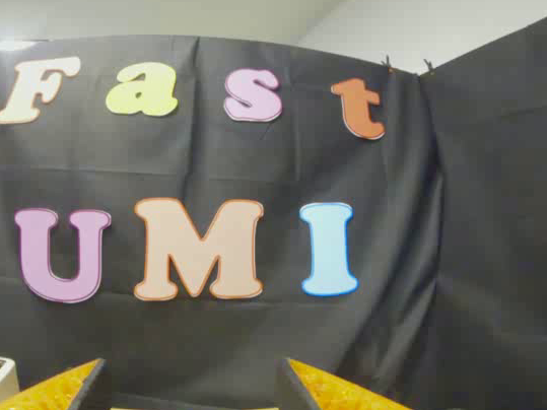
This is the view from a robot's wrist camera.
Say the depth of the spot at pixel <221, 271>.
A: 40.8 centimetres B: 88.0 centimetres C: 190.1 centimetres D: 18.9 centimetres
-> B
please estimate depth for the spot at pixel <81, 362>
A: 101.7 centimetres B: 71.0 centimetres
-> B
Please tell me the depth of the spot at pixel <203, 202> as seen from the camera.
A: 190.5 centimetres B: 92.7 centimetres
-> B
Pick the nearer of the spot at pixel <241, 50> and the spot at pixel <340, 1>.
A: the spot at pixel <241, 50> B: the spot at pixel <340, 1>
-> A
